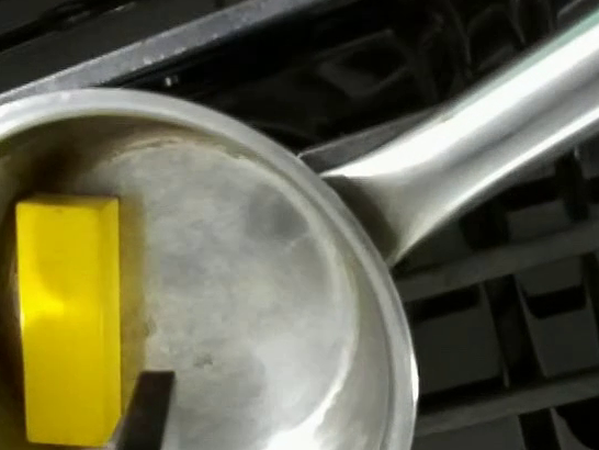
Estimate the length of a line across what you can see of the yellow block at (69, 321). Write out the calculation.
True span ≈ 3.3 cm
Endpoints: (19, 322), (121, 321)
Span in the image = √((121 - 19)² + (322 - 321)²) = 102 px
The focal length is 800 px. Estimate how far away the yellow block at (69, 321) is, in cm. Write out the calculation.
Distance = focal length · true span / span in the image = 800 · 3.3 / 102 = 25.9 cm
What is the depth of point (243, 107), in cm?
31.1
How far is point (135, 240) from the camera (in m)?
0.28
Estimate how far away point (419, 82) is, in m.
0.30
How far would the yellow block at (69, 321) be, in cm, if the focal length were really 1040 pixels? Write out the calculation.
Distance = focal length · true span / span in the image = 1040 · 3.3 / 102 = 33.6 cm
